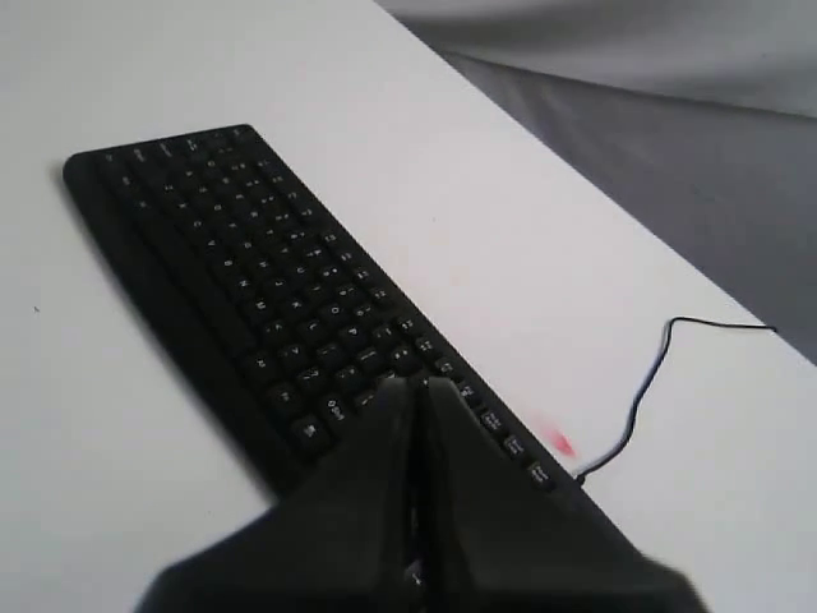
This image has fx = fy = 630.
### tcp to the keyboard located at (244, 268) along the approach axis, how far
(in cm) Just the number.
27.1

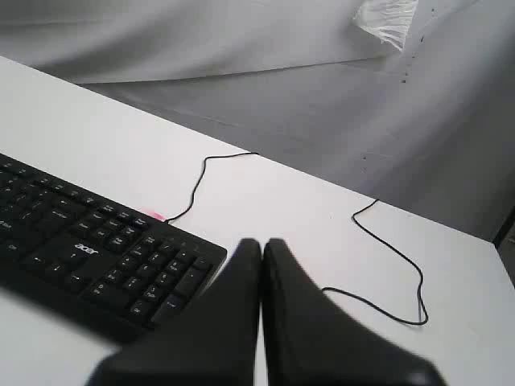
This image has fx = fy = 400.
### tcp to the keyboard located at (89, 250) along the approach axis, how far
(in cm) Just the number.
22.2

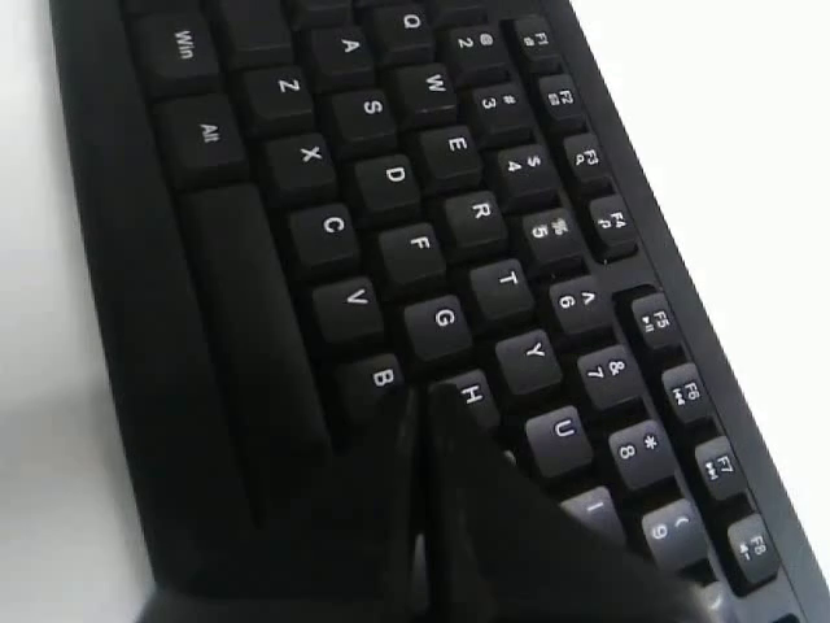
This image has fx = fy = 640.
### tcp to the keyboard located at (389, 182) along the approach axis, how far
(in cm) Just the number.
5.7

